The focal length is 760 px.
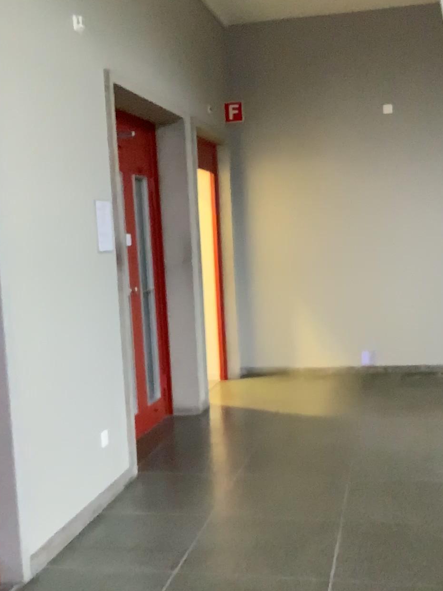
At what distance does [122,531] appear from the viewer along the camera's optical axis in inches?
150

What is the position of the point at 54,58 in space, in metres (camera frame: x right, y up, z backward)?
(-0.84, 1.19, -3.88)

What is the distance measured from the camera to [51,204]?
3.81 m

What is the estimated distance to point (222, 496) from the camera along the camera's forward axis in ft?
14.0

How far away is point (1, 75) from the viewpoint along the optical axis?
3.32 meters

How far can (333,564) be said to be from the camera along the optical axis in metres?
3.32

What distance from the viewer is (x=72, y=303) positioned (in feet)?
13.4

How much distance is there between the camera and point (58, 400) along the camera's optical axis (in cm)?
386

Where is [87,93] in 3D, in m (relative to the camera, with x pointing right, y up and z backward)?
(-0.75, 1.13, -4.32)

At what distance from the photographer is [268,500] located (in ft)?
13.7

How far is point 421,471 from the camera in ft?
14.7

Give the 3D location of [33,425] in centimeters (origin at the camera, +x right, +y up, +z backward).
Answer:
(-87, -60, -353)
